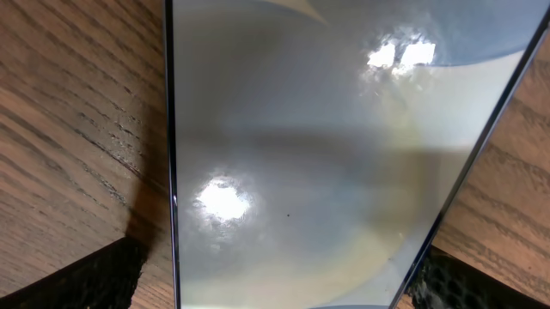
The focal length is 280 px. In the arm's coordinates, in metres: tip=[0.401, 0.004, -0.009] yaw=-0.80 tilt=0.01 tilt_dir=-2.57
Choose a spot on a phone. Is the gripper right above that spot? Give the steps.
Phone: at (326, 154)
Spot straight below the gripper: (273, 253)
Gap right in the image ≈ 0.014 m
Gap up in the image ≈ 0.038 m
Image right, in the arm's axes = (cos(yaw), sin(yaw)) = (cos(-0.80), sin(-0.80)) = (0.697, -0.717)
Image up, in the arm's axes = (-sin(yaw), cos(yaw)) = (0.717, 0.697)
Move = gap right × image right + gap up × image up = 0.014 × (0.697, -0.717) + 0.038 × (0.717, 0.697) = (0.037, 0.016) m
Goal = tip + move = (0.401, 0.004) + (0.037, 0.016) = (0.438, 0.020) m
Length of the move = √(0.037² + 0.016²) = 0.040 m
Lined up (within 0.02 m)? 0.040 ≥ 0.02, so no
